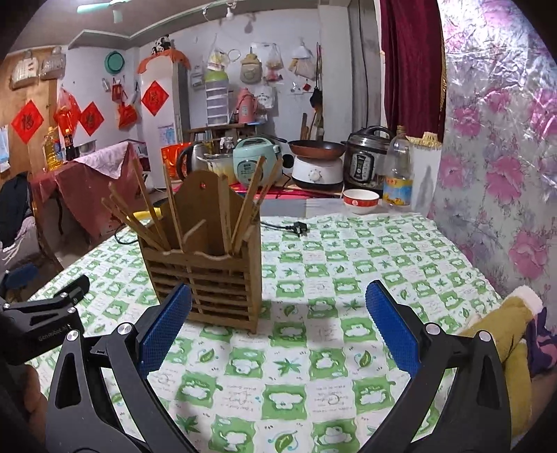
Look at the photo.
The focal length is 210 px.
Looking at the point at (225, 58) and the red-and-white bowl at (360, 200), the one further back is the point at (225, 58).
From the viewpoint of this photo, the bottle at (397, 174) is 62.2 cm away.
The estimated depth of the point at (232, 59) from the camera is 189.4 cm.
In camera coordinates, the point at (237, 176) has a depth of 90.2 cm.
In this image, the depth of the point at (185, 201) is roughly 25.7 cm.
Of the pair the point at (309, 135) and the point at (277, 381), the one farther out is the point at (309, 135).
Relative to the camera, the point at (143, 322) sits at a depth of 6.9 cm.
The vector from the bottle at (397, 174) to the red-and-white bowl at (360, 200) has a length of 17.7 cm.
